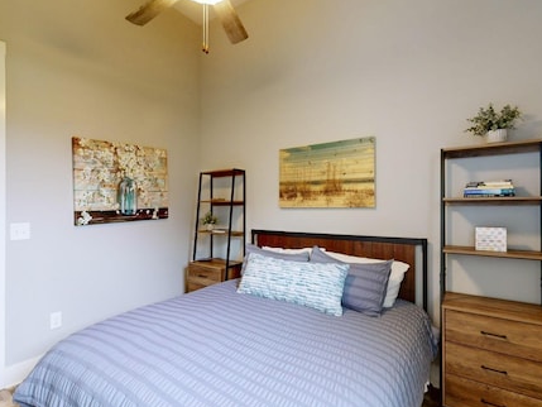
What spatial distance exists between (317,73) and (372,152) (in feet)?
2.96

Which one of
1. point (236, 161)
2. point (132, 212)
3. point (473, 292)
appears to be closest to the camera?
point (473, 292)

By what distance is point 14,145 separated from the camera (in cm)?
201

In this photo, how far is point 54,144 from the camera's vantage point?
2.26 meters

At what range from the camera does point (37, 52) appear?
2155 mm

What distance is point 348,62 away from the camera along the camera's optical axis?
2.85m

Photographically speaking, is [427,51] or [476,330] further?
[427,51]

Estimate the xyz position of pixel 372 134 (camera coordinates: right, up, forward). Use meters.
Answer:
(0.79, 0.56, 2.73)

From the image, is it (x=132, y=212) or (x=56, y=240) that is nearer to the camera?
(x=56, y=240)

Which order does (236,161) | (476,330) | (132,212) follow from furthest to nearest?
(236,161) → (132,212) → (476,330)

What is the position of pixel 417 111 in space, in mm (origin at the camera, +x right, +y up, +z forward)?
(1066, 687, 2567)

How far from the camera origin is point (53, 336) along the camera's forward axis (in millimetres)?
2286

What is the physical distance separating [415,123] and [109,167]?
253 centimetres

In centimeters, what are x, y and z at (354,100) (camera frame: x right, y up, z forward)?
(67, 87, 281)

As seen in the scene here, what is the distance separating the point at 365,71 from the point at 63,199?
8.80ft

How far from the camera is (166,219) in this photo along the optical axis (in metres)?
3.28

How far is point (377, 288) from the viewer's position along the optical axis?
2.18m

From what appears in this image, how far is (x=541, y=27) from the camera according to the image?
7.31 ft

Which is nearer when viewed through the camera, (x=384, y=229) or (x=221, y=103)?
(x=384, y=229)

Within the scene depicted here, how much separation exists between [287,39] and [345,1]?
58cm

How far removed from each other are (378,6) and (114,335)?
10.0ft

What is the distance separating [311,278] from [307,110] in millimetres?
1602

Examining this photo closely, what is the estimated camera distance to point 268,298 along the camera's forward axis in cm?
231
